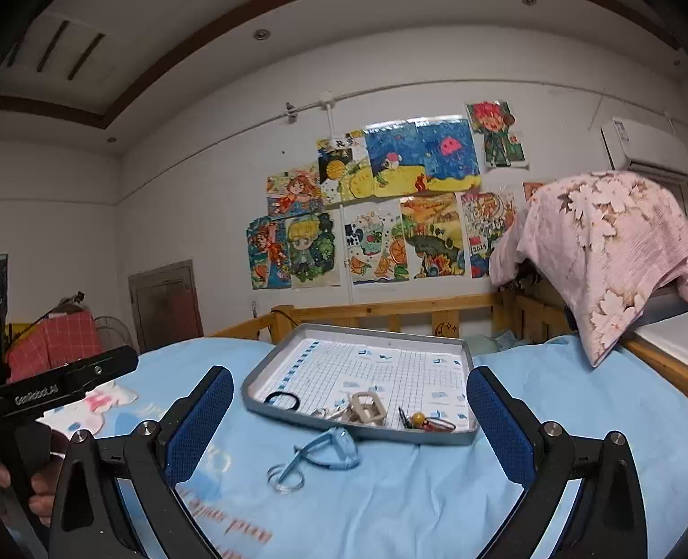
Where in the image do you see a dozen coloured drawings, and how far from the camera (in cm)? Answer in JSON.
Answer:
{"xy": [390, 202], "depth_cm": 121.2}

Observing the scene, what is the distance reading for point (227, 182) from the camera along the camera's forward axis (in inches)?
57.88

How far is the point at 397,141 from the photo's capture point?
1176 millimetres

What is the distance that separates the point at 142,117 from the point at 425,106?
2122 millimetres

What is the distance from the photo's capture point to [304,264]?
1.358 m

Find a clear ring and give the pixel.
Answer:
[285, 478]

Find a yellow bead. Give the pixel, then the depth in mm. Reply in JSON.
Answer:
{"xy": [418, 419], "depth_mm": 329}

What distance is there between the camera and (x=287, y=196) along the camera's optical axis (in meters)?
1.359

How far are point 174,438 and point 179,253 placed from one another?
1.910m

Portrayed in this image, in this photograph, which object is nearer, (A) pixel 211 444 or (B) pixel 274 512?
(B) pixel 274 512

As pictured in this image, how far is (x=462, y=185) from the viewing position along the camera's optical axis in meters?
1.109

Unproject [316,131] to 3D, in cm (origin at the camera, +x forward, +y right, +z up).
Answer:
(128.9, -14.5, 76.4)

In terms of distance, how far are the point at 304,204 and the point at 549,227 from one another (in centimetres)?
109.6

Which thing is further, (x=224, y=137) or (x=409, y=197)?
(x=224, y=137)

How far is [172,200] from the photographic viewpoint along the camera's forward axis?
1.632 m

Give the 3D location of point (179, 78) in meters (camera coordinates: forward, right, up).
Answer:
(1.281, -1.127, 1.391)

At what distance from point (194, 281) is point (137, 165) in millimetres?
1327

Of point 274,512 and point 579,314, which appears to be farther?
point 579,314

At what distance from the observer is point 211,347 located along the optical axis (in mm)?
562

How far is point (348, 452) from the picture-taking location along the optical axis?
0.963 feet
